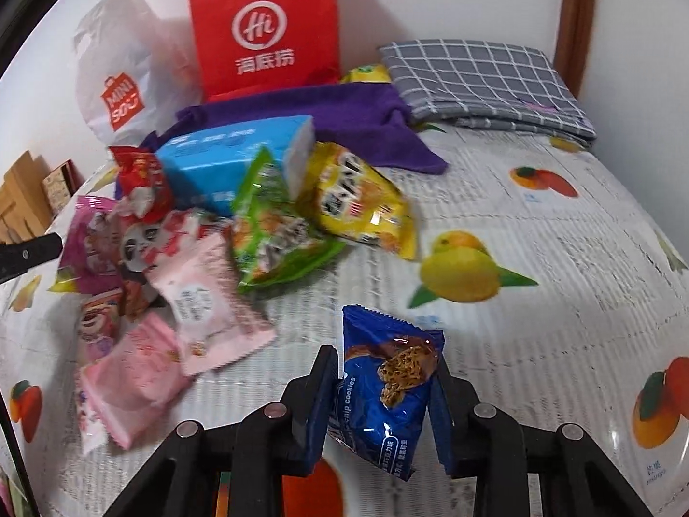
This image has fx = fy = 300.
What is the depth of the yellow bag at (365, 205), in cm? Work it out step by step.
Real span ≈ 4.7 cm
Edges: (352, 240), (378, 171)
Span in pixels = √((378 − 352)² + (240 − 171)²) = 74 px
Depth = focal length × real span / span in pixels = 300 × 4.7 / 74 = 19.1 cm
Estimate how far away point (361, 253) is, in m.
0.194
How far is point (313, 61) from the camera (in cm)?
35.4
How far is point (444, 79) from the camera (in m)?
0.372
